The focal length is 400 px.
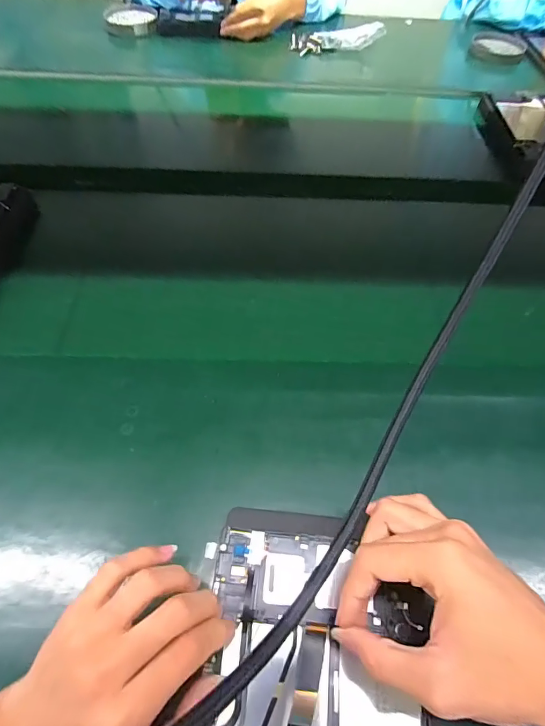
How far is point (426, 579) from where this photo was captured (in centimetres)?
22.2

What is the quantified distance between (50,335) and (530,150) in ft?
2.431

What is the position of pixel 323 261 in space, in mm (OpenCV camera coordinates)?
(94, -188, 740)

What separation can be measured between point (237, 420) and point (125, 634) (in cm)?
19.9

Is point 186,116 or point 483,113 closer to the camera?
point 483,113

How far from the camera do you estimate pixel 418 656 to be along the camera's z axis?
0.725ft

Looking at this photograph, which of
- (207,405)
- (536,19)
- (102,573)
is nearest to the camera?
(102,573)

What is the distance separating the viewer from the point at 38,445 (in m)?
0.371

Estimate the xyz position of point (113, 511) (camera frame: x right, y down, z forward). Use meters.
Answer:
(-0.136, 0.128, 0.343)

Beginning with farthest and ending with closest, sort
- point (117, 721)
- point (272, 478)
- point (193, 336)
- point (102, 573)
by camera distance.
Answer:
point (193, 336) → point (272, 478) → point (102, 573) → point (117, 721)

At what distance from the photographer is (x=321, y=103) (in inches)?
35.19

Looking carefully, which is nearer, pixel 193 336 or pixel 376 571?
pixel 376 571

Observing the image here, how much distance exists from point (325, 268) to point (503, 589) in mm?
610

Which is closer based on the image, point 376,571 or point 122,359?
point 376,571

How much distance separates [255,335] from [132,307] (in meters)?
0.151

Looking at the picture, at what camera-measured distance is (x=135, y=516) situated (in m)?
0.343

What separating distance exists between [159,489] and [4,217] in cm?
42.2

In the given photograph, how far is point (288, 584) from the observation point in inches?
11.73

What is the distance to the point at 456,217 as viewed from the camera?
632mm

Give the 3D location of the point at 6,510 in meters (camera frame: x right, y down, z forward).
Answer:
(-0.230, 0.127, 0.344)

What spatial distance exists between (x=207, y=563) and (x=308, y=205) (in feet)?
1.927

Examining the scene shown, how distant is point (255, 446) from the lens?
1.249 ft

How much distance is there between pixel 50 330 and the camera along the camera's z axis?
1.480 feet
